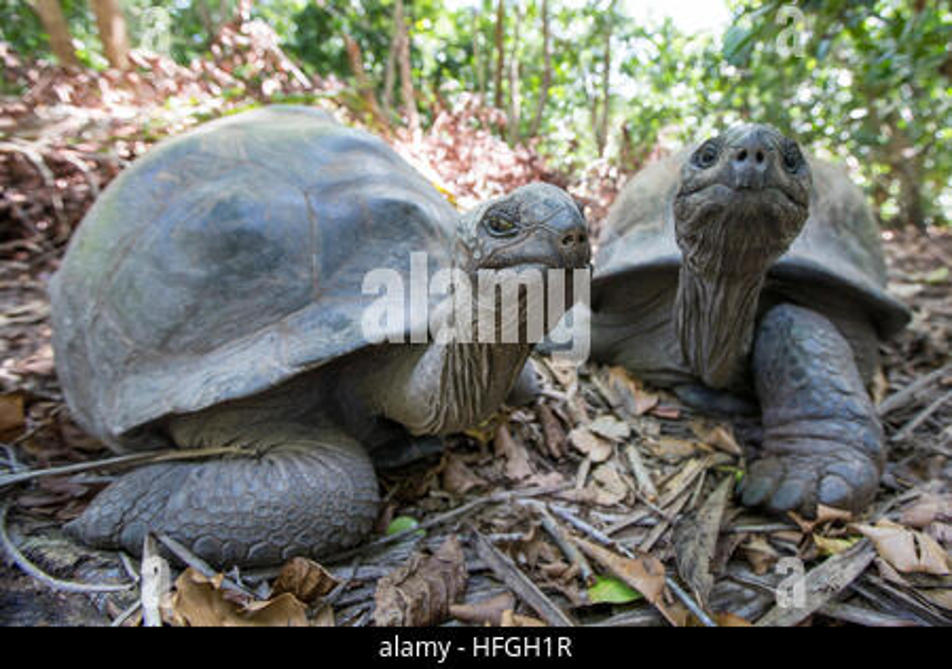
Q1. Does the tortoise on left at <280, 331> measure less than 20 inches from side to side? Return a boolean.
A1. False

Q2. Tell me the distance from the viewpoint to the tortoise on left at <280, 331>. I need it in inches. Just the number.
A2. 41.6

